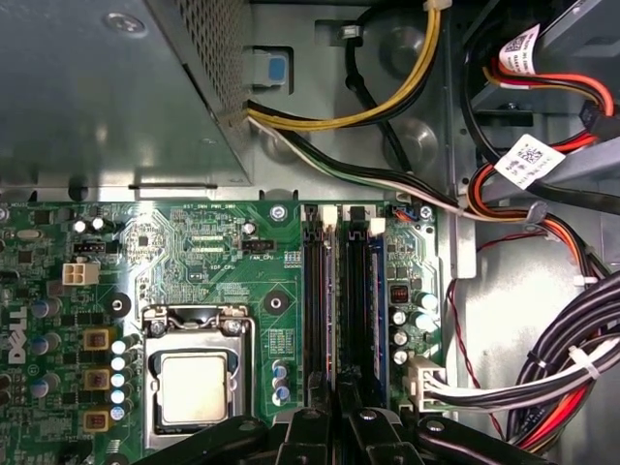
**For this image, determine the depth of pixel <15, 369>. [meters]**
0.178 meters.

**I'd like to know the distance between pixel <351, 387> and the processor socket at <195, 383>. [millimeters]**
84 millimeters.

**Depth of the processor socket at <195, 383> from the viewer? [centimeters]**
17.5 centimeters.

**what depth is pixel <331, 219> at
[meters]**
0.174 meters.

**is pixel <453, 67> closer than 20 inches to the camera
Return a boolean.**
True

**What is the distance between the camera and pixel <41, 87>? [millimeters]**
81 millimeters.

